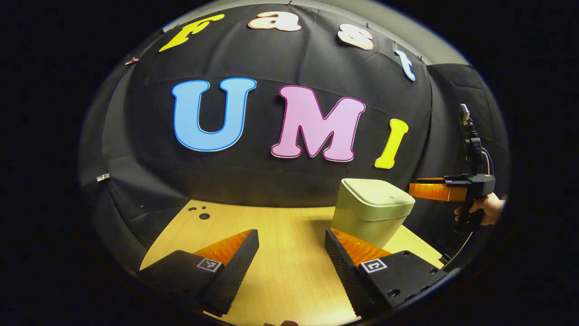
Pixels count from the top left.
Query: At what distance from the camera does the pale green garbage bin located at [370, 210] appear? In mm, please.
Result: 286 mm.
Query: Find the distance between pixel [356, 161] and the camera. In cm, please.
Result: 61.1 cm.
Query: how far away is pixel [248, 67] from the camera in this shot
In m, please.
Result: 0.370 m.
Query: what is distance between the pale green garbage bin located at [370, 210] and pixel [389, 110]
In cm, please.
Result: 56.3 cm.
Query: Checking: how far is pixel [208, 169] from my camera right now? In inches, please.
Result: 20.5 in.
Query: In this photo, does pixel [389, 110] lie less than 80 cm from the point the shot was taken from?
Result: Yes.
